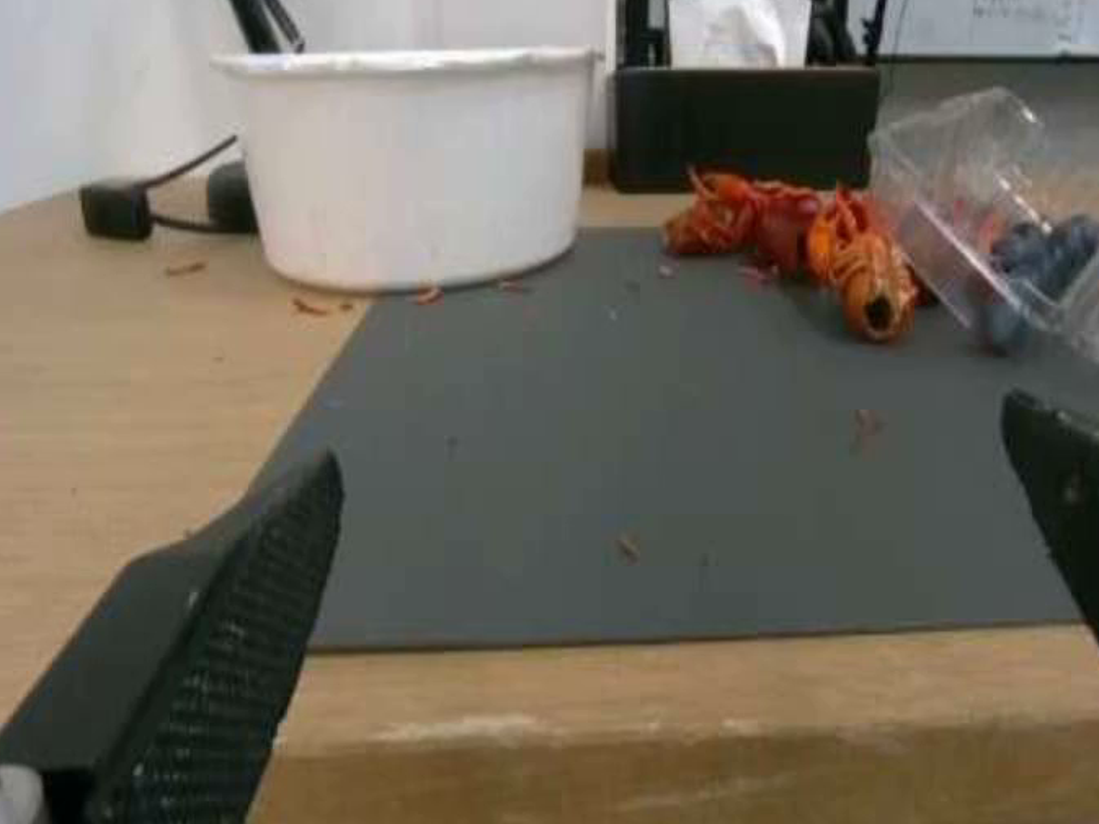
<question>What's your best estimate of how long the bowl is (millimeters)?</question>
<answer>Approximately 181 millimeters</answer>
<question>Compute the norm of the vector from the bowl to the mat. (in millimeters)</question>
<answer>Approximately 178 millimeters</answer>
<question>distance camera the bowl
(in millimeters)</question>
<answer>Approximately 391 millimeters</answer>
